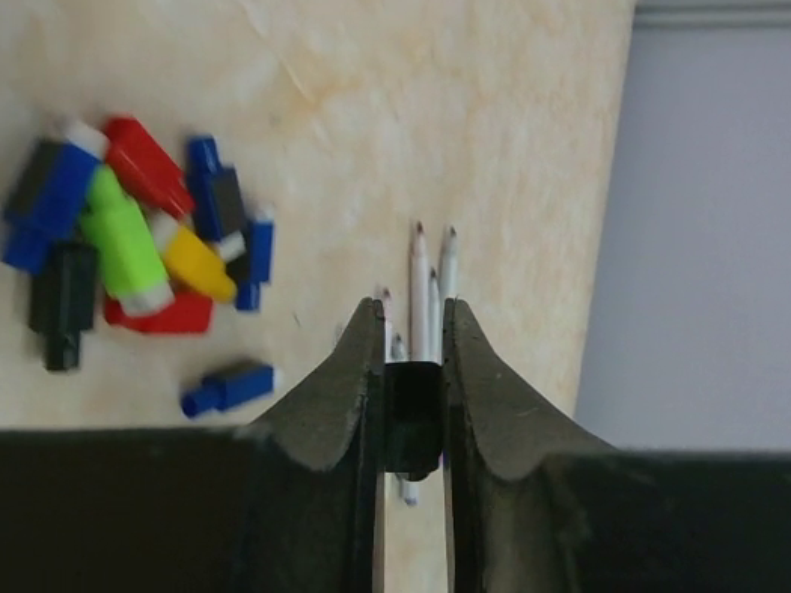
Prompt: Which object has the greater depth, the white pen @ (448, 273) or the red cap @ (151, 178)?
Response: the white pen

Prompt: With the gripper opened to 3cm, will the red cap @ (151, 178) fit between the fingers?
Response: yes

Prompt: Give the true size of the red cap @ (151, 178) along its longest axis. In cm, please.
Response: 3.4cm

